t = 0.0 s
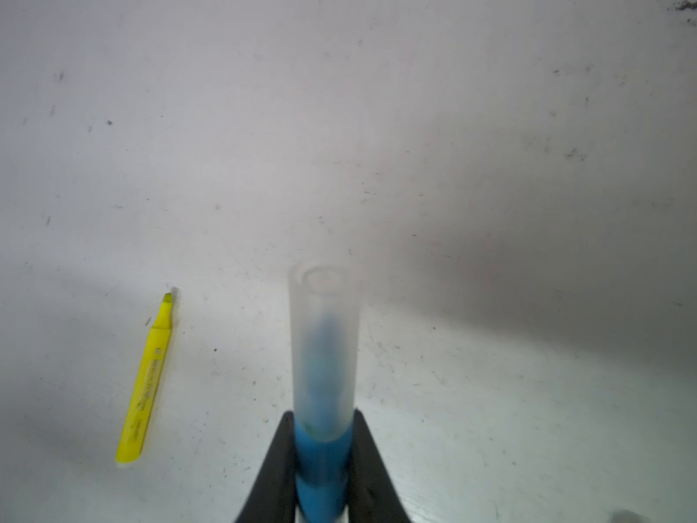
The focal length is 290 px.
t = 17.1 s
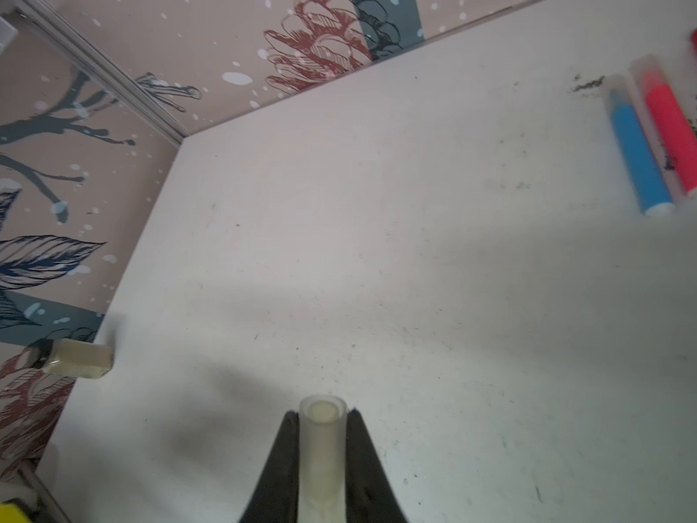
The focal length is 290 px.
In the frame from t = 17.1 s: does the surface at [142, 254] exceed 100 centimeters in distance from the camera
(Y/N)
N
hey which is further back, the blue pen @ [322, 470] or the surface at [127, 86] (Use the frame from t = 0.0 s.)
Farther: the surface at [127, 86]
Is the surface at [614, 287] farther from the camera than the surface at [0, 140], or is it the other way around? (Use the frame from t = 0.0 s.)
It would be the surface at [0, 140].
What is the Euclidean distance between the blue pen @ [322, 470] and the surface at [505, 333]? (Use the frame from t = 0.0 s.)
Approximately 15.9 centimeters.
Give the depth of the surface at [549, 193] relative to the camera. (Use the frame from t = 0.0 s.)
That's 19.9 centimeters.
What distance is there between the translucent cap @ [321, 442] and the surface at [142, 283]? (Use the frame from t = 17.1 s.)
They're about 61.2 centimeters apart.
